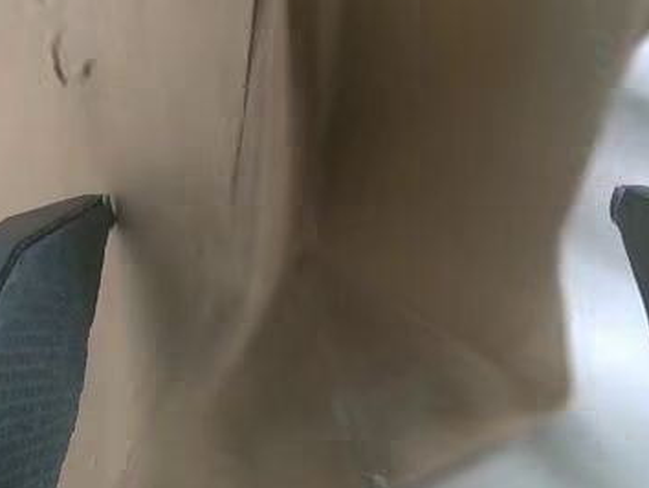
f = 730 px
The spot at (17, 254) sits 74 millimetres from the camera.
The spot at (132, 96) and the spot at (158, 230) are 18 millimetres apart.
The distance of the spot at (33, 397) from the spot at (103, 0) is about 50 millimetres.
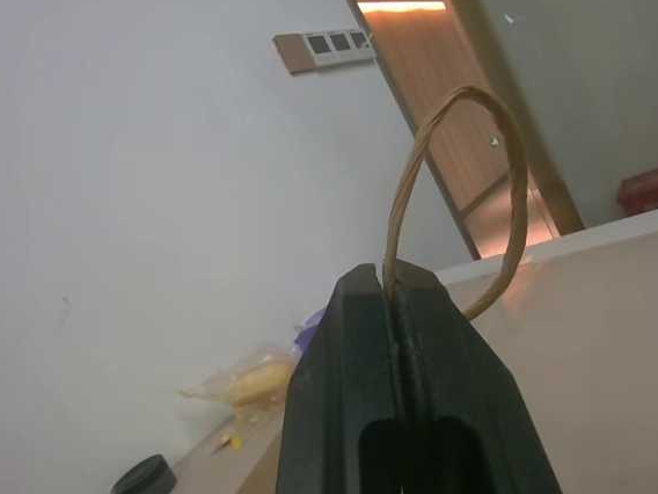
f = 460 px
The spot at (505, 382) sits 64 millimetres from the camera.
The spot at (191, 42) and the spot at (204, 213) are 337 millimetres apart.
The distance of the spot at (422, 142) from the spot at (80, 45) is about 874 millimetres.
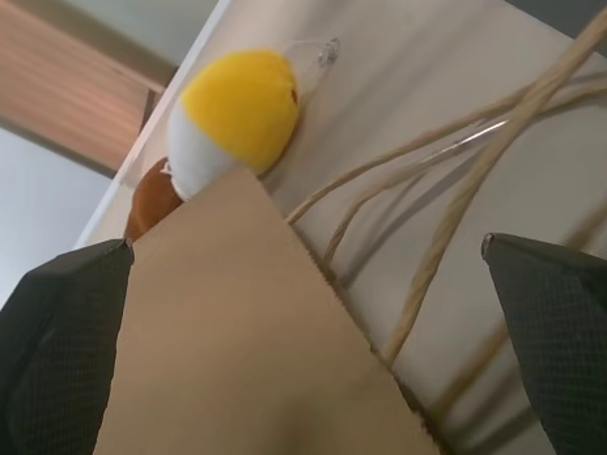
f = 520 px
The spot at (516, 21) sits 178 millimetres from the camera.
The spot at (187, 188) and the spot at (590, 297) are 243 millimetres apart.
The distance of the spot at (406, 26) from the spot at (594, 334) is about 199 millimetres.
